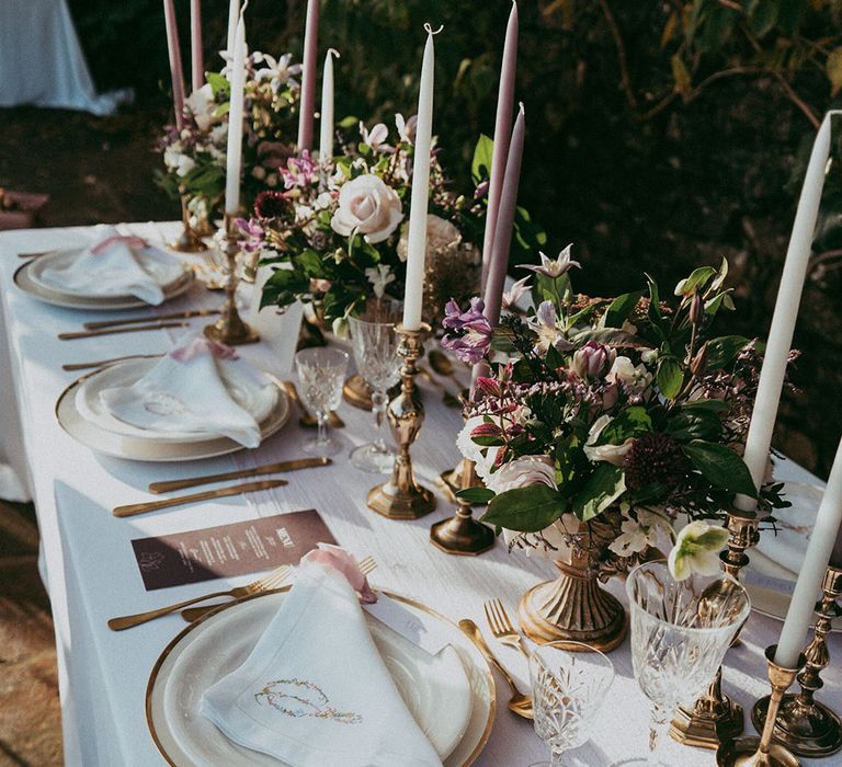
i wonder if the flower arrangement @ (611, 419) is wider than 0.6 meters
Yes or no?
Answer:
no
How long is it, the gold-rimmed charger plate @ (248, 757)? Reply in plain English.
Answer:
Roughly 0.29 meters.
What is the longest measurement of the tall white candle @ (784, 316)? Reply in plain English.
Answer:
That's around 0.31 meters.
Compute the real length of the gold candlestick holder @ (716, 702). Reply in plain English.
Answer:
0.21 meters or so.
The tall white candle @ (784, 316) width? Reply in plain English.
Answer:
Approximately 0.02 meters.
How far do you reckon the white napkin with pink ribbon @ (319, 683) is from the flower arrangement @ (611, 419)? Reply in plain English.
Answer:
Approximately 0.33 meters.
